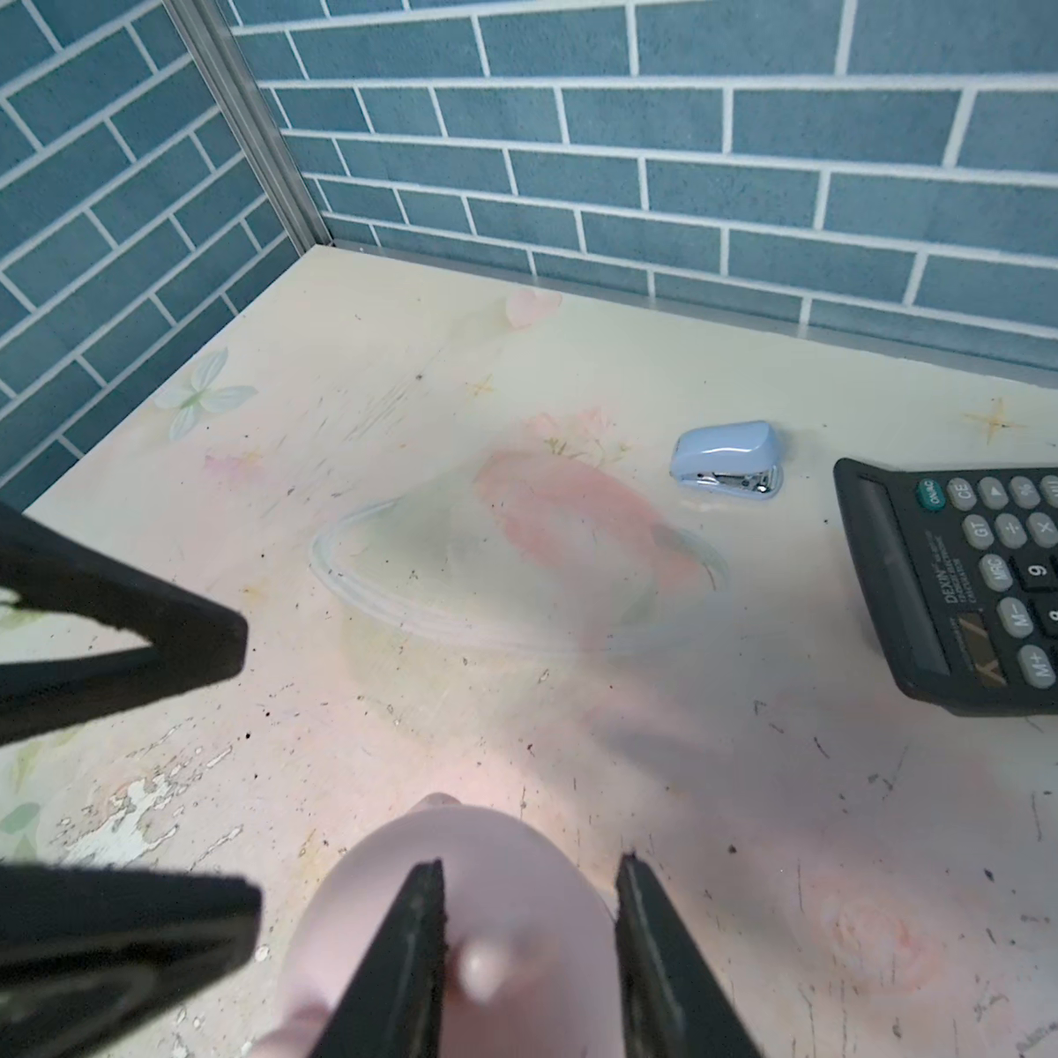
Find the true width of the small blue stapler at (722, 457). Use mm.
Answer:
Approx. 58 mm.
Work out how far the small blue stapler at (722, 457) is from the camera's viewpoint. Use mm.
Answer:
Approx. 340 mm.
